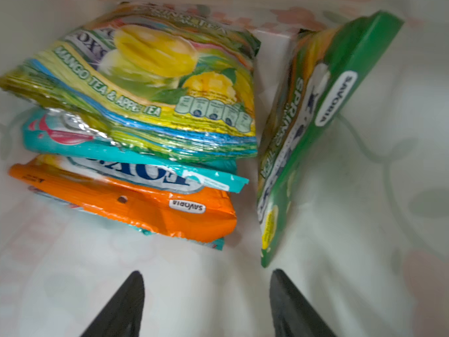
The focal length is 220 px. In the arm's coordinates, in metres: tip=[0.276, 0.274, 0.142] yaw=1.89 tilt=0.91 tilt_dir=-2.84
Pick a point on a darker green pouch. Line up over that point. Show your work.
Darker green pouch: at (320, 123)
Going straight down, the gripper lands at: (203, 277)
Error right in the picture ≈ 0.057 m
Error up in the picture ≈ 0.067 m
Picture right, in the arm's axes = (cos(yaw), sin(yaw)) = (cos(1.89), sin(1.89)) = (-0.314, 0.949)
Picture up, in the arm's axes = (-sin(yaw), cos(yaw)) = (-0.949, -0.314)
Move = error right × picture right + error up × picture up = 0.057 × (-0.314, 0.949) + 0.067 × (-0.949, -0.314) = (-0.081, 0.033) m
Goal = tip + move = (0.276, 0.274) + (-0.081, 0.033) = (0.195, 0.307) m
Distance to move = √((-0.081)² + 0.033²) = 0.087 m
Lined up already (within 0.02 m)? 0.087 ≥ 0.02, so no
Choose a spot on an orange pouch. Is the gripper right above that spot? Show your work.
Orange pouch: at (136, 209)
Going straight down, the gripper lands at: (203, 277)
Error right in the picture ≈ -0.043 m
Error up in the picture ≈ 0.038 m
Picture right, in the arm's axes = (cos(yaw), sin(yaw)) = (cos(1.89), sin(1.89)) = (-0.314, 0.949)
Picture up, in the arm's axes = (-sin(yaw), cos(yaw)) = (-0.949, -0.314)
Move = error right × picture right + error up × picture up = -0.043 × (-0.314, 0.949) + 0.038 × (-0.949, -0.314) = (-0.023, -0.053) m
Goal = tip + move = (0.276, 0.274) + (-0.023, -0.053) = (0.253, 0.221) m
Distance to move = √((-0.023)² + (-0.053)²) = 0.058 m
Lined up (within 0.02 m)? 0.058 ≥ 0.02, so no
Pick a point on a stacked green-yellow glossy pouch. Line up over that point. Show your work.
Stacked green-yellow glossy pouch: at (149, 85)
Going straight down, the gripper lands at: (203, 277)
Error right in the picture ≈ -0.034 m
Error up in the picture ≈ 0.099 m
Picture right, in the arm's axes = (cos(yaw), sin(yaw)) = (cos(1.89), sin(1.89)) = (-0.314, 0.949)
Picture up, in the arm's axes = (-sin(yaw), cos(yaw)) = (-0.949, -0.314)
Move = error right × picture right + error up × picture up = -0.034 × (-0.314, 0.949) + 0.099 × (-0.949, -0.314) = (-0.083, -0.063) m
Goal = tip + move = (0.276, 0.274) + (-0.083, -0.063) = (0.193, 0.211) m
Distance to move = √((-0.083)² + (-0.063)²) = 0.104 m
Lined up already (within 0.02 m)? 0.104 ≥ 0.02, so no
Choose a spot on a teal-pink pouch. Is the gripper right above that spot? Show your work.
Teal-pink pouch: at (132, 161)
Going straight down, the gripper lands at: (203, 277)
Error right in the picture ≈ -0.043 m
Error up in the picture ≈ 0.058 m
Picture right, in the arm's axes = (cos(yaw), sin(yaw)) = (cos(1.89), sin(1.89)) = (-0.314, 0.949)
Picture up, in the arm's axes = (-sin(yaw), cos(yaw)) = (-0.949, -0.314)
Move = error right × picture right + error up × picture up = -0.043 × (-0.314, 0.949) + 0.058 × (-0.949, -0.314) = (-0.042, -0.059) m
Goal = tip + move = (0.276, 0.274) + (-0.042, -0.059) = (0.234, 0.215) m
Distance to move = √((-0.042)² + (-0.059)²) = 0.072 m
Lined up (within 0.02 m)? 0.072 ≥ 0.02, so no
